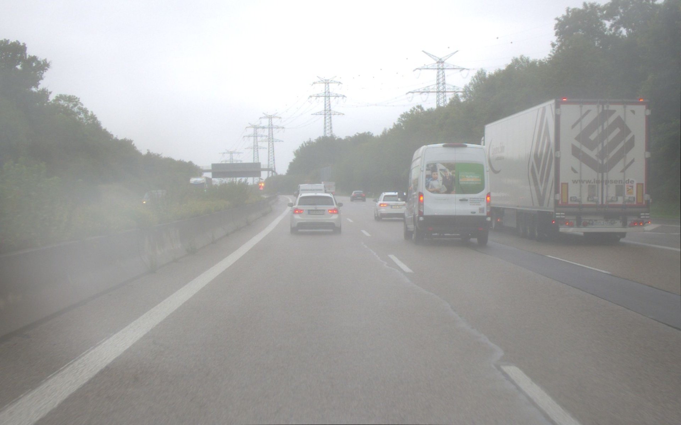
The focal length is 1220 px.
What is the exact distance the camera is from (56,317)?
13706mm

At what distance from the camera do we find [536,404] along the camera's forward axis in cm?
874

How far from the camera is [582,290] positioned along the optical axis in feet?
105

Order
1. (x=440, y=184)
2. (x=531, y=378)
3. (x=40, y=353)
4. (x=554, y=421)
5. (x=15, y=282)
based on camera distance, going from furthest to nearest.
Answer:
1. (x=440, y=184)
2. (x=15, y=282)
3. (x=40, y=353)
4. (x=531, y=378)
5. (x=554, y=421)

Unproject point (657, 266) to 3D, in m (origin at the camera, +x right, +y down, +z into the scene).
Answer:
(8.34, 1.53, 31.76)

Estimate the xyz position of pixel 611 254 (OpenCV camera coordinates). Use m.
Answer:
(7.15, 1.20, 31.80)

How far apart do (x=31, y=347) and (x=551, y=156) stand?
2541 cm

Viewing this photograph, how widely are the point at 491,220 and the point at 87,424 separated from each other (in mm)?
24176

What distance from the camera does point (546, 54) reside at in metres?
31.9

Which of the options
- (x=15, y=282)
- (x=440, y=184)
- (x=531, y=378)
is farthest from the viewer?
(x=440, y=184)

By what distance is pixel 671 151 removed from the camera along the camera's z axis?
31.8 m

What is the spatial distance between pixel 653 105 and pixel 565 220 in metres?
3.77

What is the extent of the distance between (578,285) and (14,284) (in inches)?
848

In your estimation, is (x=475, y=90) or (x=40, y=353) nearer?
(x=40, y=353)

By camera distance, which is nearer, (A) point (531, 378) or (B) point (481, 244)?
(A) point (531, 378)

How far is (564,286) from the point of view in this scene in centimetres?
3201

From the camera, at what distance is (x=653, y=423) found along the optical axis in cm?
823

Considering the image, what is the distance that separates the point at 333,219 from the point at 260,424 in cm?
3181

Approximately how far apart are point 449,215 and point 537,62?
4665 millimetres

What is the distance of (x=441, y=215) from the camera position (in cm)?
3137

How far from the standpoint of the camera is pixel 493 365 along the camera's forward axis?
10.7m

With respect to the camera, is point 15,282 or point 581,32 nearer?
point 15,282

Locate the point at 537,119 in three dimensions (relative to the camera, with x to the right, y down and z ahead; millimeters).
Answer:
(5263, -2327, 32068)
